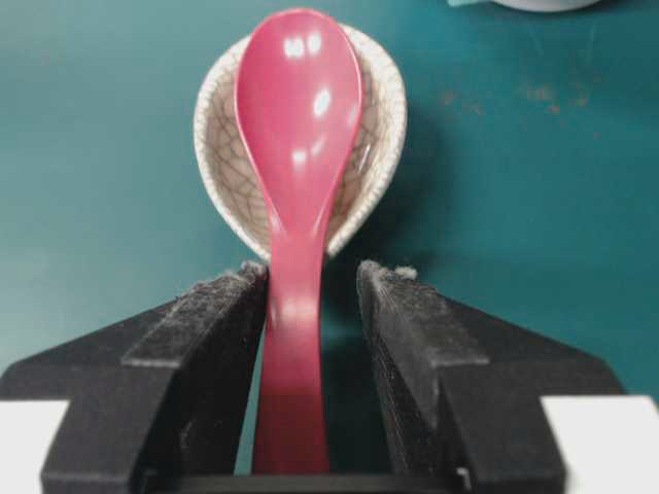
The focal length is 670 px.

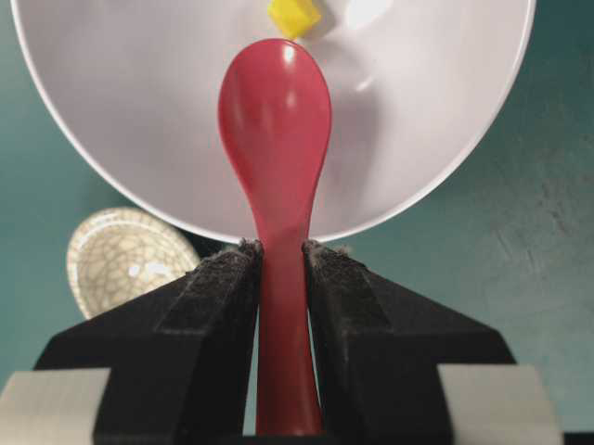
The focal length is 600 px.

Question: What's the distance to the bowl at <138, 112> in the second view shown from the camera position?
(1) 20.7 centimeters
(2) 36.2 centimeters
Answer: 1

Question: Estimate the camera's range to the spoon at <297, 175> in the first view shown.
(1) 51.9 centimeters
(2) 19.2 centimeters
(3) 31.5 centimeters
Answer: 2

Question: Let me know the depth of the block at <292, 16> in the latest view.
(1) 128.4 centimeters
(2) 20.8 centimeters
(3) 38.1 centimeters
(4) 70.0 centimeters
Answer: 2

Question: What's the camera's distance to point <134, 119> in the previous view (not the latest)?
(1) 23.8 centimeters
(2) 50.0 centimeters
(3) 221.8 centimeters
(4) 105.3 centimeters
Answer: 1

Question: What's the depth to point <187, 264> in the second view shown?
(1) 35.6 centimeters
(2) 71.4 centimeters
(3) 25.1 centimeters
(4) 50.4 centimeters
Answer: 3

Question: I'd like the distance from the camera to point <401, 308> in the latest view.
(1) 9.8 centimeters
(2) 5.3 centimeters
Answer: 1

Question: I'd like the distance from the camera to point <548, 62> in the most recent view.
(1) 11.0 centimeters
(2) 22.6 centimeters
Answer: 2

